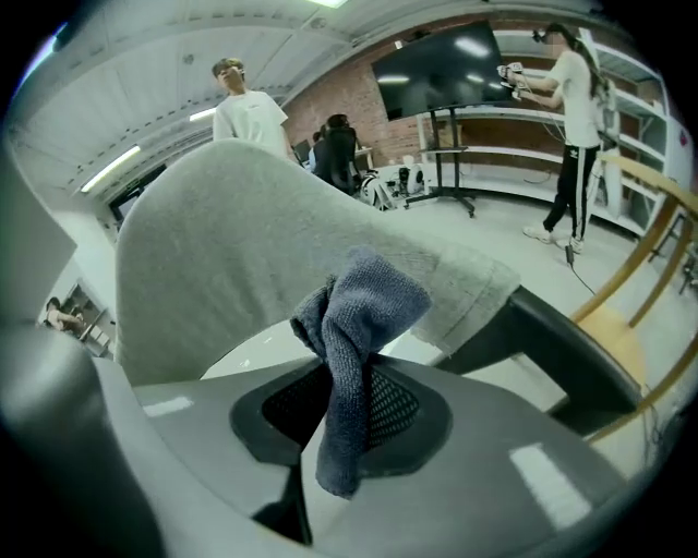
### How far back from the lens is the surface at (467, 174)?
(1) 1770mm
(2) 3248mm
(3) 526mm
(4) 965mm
1

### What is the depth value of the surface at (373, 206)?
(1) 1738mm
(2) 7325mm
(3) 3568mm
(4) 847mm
1

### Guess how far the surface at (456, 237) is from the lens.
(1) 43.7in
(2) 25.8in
1

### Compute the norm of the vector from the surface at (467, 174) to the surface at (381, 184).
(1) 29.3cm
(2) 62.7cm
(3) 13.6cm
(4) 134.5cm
4

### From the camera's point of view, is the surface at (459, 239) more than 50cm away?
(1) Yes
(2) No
1

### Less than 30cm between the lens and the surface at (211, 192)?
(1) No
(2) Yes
2

